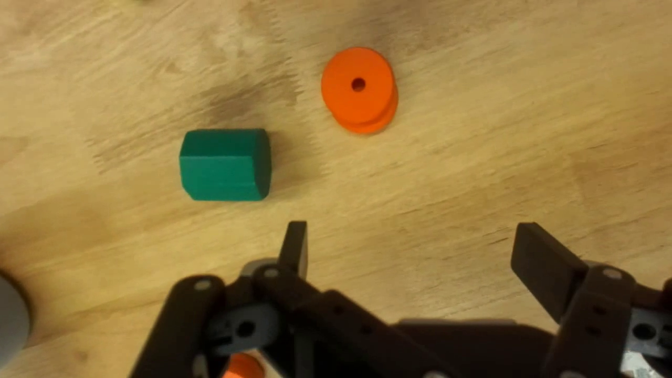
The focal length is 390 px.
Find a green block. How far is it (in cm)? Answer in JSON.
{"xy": [226, 165], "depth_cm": 18.9}
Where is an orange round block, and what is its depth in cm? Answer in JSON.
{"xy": [358, 89], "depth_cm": 19.6}
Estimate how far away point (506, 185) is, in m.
0.22
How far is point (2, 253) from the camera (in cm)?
25.5
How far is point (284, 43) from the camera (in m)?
0.21
